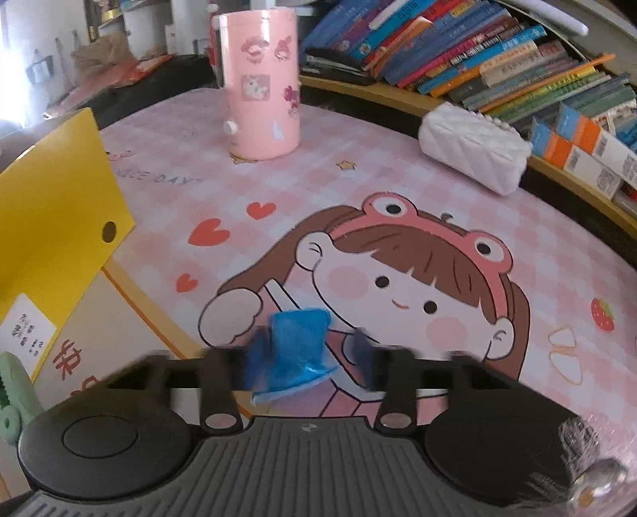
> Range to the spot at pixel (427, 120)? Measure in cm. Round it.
27 cm, roughly.
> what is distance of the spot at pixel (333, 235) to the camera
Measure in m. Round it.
That's 0.23 m.
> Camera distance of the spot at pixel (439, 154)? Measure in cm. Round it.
Somewhere near 29 cm.
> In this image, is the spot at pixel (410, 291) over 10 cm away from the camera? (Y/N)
Y
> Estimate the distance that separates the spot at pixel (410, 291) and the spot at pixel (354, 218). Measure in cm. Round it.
Roughly 8 cm.
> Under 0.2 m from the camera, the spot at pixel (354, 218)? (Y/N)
N
